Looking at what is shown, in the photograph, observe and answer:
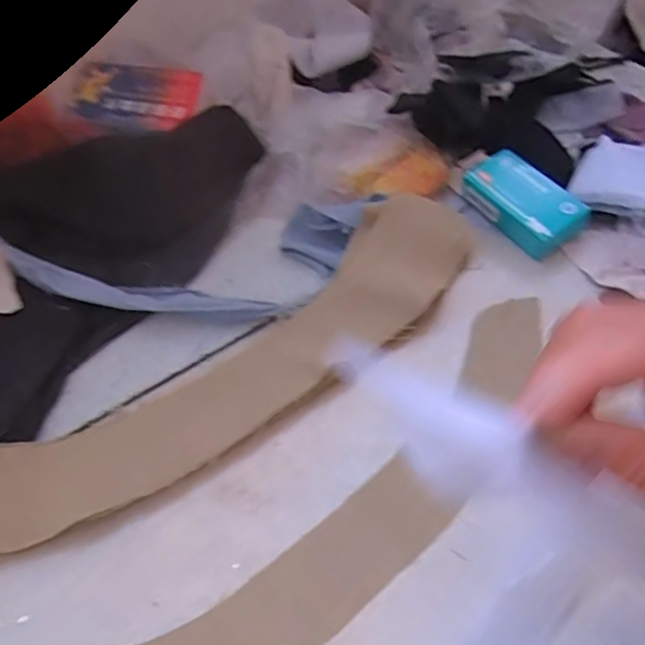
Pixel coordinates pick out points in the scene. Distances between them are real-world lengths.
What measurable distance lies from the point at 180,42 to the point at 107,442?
1.428 ft

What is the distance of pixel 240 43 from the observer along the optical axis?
0.584 m

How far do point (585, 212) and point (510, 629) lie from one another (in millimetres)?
339

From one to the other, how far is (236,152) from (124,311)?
0.174 meters

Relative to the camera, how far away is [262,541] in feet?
1.282

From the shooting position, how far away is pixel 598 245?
52.5cm

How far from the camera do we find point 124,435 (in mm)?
425

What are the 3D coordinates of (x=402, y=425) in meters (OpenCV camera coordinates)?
(0.060, 0.077, 0.443)

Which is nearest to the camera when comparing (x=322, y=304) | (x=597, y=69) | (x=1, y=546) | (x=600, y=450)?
(x=600, y=450)

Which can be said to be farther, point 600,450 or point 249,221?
point 249,221

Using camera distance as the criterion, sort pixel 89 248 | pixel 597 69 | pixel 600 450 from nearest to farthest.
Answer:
pixel 600 450, pixel 89 248, pixel 597 69

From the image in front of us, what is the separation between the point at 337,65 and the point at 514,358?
369mm

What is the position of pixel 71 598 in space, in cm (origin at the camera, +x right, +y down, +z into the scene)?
(-15.6, 17.2, 36.8)

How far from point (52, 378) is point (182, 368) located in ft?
0.320

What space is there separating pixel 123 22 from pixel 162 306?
349 mm

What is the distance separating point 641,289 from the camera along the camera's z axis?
486 millimetres

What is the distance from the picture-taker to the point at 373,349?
0.462 m

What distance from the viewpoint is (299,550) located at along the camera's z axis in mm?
387

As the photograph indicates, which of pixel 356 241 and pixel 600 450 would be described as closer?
pixel 600 450

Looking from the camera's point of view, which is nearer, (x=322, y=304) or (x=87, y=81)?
(x=322, y=304)

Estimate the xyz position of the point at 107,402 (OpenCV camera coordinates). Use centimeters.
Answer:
(-16.5, 6.1, 45.4)

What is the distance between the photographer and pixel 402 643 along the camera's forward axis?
35.2 centimetres

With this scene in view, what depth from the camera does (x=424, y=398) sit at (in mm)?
454
